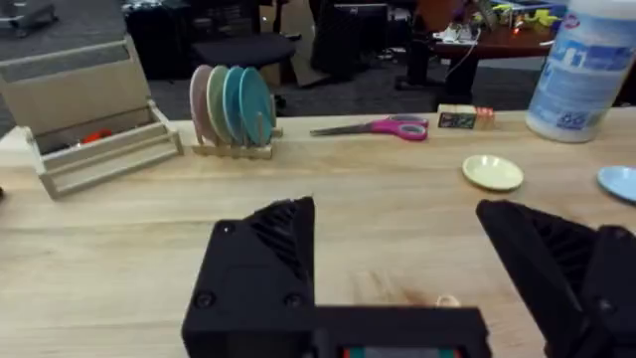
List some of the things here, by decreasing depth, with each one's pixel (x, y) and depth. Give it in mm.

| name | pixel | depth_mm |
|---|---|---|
| black office chair | [233, 37] | 2487 |
| pink scissors | [404, 126] | 612 |
| wooden box | [83, 127] | 570 |
| orange object | [102, 133] | 556 |
| blue plate | [254, 94] | 523 |
| small yellow plate | [491, 172] | 519 |
| pink plate | [198, 85] | 510 |
| blue plate | [231, 96] | 506 |
| green plate | [216, 81] | 506 |
| blue plate | [620, 181] | 501 |

